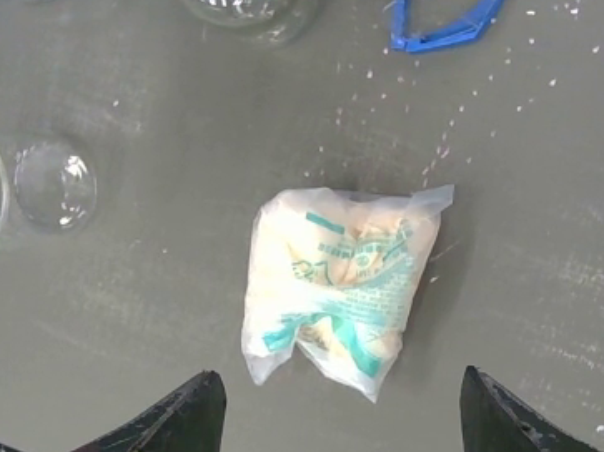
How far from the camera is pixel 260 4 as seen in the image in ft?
0.82

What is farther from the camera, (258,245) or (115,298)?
(115,298)

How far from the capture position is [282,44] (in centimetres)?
30.1

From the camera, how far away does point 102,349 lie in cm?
33.5

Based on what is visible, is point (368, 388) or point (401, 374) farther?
point (401, 374)

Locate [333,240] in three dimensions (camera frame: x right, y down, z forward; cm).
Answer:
(1.3, 0.6, 27.1)

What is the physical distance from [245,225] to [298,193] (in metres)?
0.06

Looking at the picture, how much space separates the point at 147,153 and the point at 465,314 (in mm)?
167

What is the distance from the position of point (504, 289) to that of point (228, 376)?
0.454ft

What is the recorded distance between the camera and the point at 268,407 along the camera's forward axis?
31.3 cm

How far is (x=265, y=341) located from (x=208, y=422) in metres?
0.15

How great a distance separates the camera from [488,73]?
27.8 centimetres

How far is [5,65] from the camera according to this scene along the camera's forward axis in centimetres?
33.7

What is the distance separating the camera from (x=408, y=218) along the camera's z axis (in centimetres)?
27.3

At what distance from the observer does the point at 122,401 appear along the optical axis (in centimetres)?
33.4

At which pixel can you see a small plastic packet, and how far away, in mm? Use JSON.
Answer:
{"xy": [338, 288], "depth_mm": 262}

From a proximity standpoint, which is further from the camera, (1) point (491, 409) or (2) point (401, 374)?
(2) point (401, 374)

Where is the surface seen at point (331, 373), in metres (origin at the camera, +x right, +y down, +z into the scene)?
(0.013, 0.063, 0.276)
